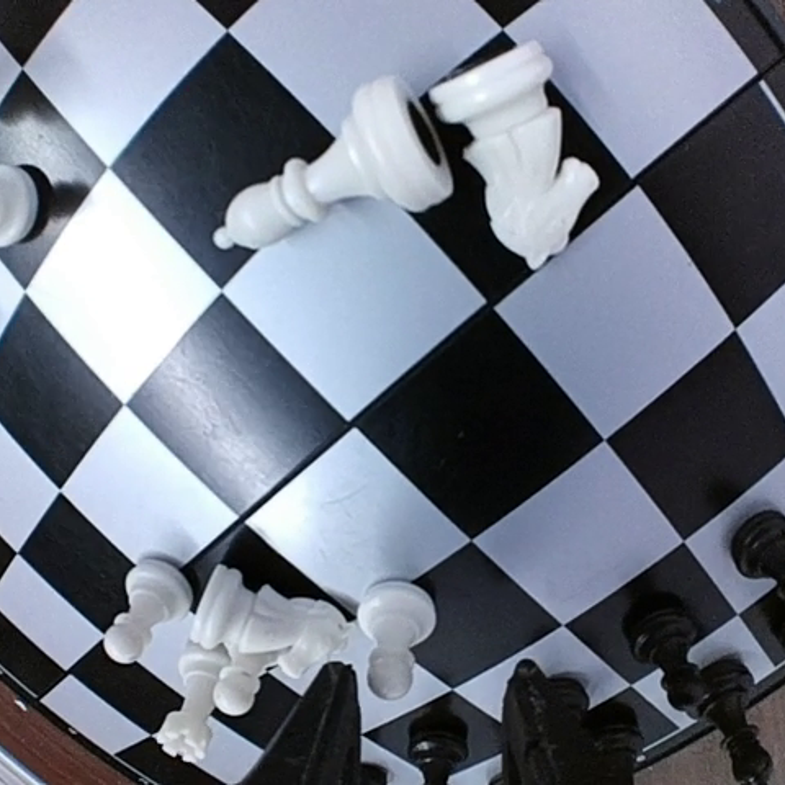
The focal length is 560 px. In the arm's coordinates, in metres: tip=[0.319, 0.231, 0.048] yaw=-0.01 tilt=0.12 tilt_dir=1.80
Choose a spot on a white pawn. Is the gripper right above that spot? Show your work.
White pawn: pixel (159, 589)
Where the gripper would land: (431, 635)
Gap right in the image ~ -0.058 m
Gap up in the image ~ 0.008 m
Image right, in the arm's axes = (cos(yaw), sin(yaw)) = (cos(-0.01), sin(-0.01)) = (1.000, -0.010)
Image up, in the arm's axes = (-sin(yaw), cos(yaw)) = (0.010, 1.000)
Move = gap right * image right + gap up * image up = -0.058 * (1.000, -0.010) + 0.008 * (0.010, 1.000) = (-0.058, 0.009) m
Goal = tip + move = (0.319, 0.231) + (-0.058, 0.009) = (0.261, 0.240) m
Distance to move = sqrt((-0.058)**2 + 0.009**2) = 0.059 m
Lined up (within 0.02 m)? 0.059 >= 0.02, so no
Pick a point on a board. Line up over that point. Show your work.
Board: pixel (337, 409)
Where the gripper would land: (431, 635)
Gap right in the image ~ -0.015 m
Gap up in the image ~ 0.048 m
Image right, in the arm's axes = (cos(yaw), sin(yaw)) = (cos(-0.01), sin(-0.01)) = (1.000, -0.010)
Image up, in the arm's axes = (-sin(yaw), cos(yaw)) = (0.010, 1.000)
Move = gap right * image right + gap up * image up = -0.015 * (1.000, -0.010) + 0.048 * (0.010, 1.000) = (-0.015, 0.048) m
Goal = tip + move = (0.319, 0.231) + (-0.015, 0.048) = (0.304, 0.279) m
Distance to move = sqrt((-0.015)**2 + 0.048**2) = 0.050 m
Lined up before the move (within 0.02 m)? 0.050 >= 0.02, so no
